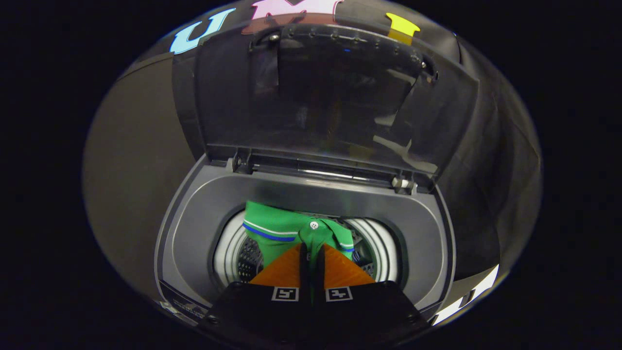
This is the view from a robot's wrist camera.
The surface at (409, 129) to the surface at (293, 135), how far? Around 135 mm.
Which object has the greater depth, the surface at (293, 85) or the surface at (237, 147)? The surface at (237, 147).
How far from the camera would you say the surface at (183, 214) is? Around 138 mm.
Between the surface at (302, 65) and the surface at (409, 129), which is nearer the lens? The surface at (302, 65).
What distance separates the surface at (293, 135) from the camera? Around 176 mm.
